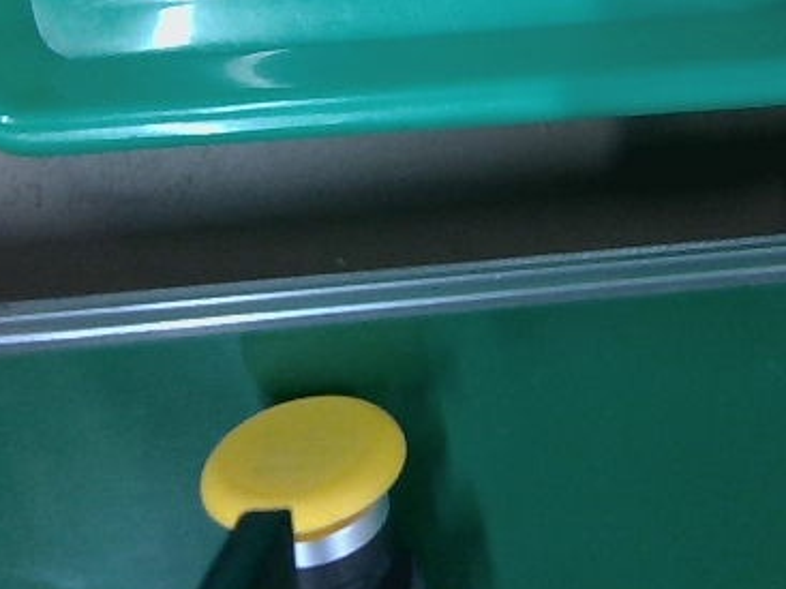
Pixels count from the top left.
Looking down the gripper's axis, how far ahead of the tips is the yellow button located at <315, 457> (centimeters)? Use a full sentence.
Moving straight along its axis, the tool tip reaches the level of the yellow button located at <315, 457> after 3.1 cm.
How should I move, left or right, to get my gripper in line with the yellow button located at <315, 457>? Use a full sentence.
From the hand's current position, the yellow button located at <315, 457> is to the left.
